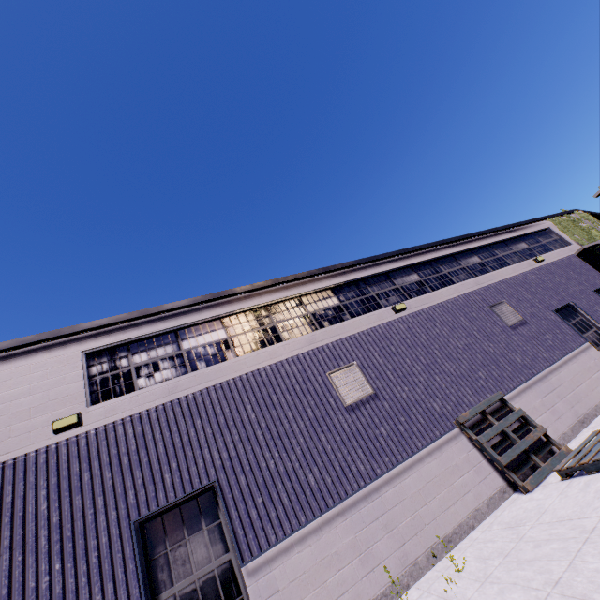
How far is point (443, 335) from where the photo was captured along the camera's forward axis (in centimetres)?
995

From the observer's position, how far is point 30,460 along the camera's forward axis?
227 inches

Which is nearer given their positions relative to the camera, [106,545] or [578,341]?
[106,545]

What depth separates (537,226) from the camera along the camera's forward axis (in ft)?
54.0

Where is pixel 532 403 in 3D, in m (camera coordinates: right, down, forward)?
(6.88, 3.07, 8.90)

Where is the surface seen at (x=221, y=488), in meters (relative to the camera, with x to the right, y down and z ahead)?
(-1.58, 3.82, 6.07)

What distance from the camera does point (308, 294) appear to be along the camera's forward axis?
10109 mm

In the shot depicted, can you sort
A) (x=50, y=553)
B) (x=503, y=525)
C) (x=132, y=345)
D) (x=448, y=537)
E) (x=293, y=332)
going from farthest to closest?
(x=293, y=332), (x=132, y=345), (x=448, y=537), (x=503, y=525), (x=50, y=553)

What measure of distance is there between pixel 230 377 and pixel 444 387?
19.9 feet

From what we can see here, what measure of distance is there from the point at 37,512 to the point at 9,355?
3.55m

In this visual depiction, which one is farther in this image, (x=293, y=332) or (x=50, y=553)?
(x=293, y=332)

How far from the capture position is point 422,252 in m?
12.7

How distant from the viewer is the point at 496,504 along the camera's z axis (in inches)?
272

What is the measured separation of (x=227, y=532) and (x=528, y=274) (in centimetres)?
1483

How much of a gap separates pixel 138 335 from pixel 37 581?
4.70m

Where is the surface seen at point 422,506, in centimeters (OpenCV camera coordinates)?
(269, 454, 659)

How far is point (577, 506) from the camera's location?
497cm

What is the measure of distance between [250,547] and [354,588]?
2.05 meters

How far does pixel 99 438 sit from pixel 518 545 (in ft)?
26.0

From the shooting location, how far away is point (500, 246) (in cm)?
1462

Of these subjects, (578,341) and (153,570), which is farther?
(578,341)

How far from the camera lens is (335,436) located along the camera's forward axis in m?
7.18

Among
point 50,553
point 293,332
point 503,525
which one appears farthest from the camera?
point 293,332
